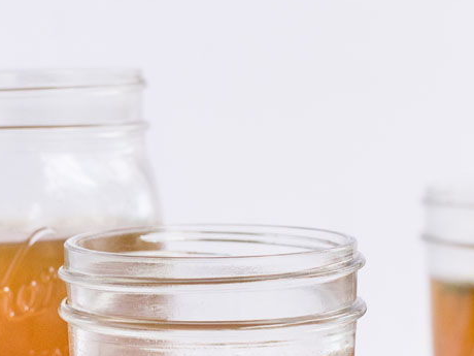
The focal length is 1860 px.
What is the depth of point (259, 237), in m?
0.600
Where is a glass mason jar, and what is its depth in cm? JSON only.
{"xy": [0, 293], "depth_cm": 60.6}
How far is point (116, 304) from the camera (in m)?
0.537
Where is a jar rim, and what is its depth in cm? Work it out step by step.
Position in the image: (209, 254)
Endpoints: (66, 257), (358, 252)
Size in the image = √((358 - 66)² + (257 - 252)²) = 292 px
Actual size ≈ 8.5 cm
Distance = focal length · actual size / size in the image = 1860 · 8.5 / 292 = 54.1 cm
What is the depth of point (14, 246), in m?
0.608
